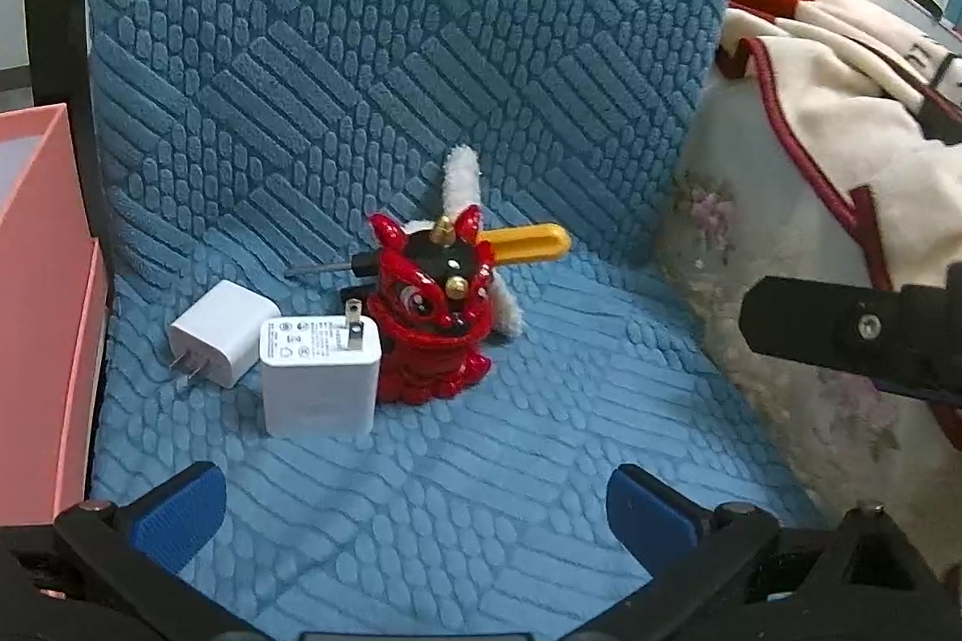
**Question:** Getting the yellow-handled screwdriver at pixel column 523, row 244 to the blue quilted chair seat at pixel column 314, row 9 means moving it which way on screen, right or left?
a) right
b) left
**Answer:** b

**Question:** With the smaller charger at pixel column 319, row 364 as the reference, is the yellow-handled screwdriver at pixel column 523, row 244 to its left or right in the image?
a) right
b) left
**Answer:** a

**Question:** Is the smaller charger at pixel column 319, row 364 narrow enough to fit between fingers that open to 30 millimetres?
a) Yes
b) No
**Answer:** b

**Question:** The red lion-dance figurine at pixel column 430, row 302 stays where it is. Does the blue quilted chair seat at pixel column 314, row 9 need to move up or down in the image to get there?
a) down
b) up
**Answer:** a

**Question:** in the picture, is the smaller charger at pixel column 319, row 364 down or up relative to the yellow-handled screwdriver at pixel column 523, row 244?
a) down
b) up
**Answer:** a

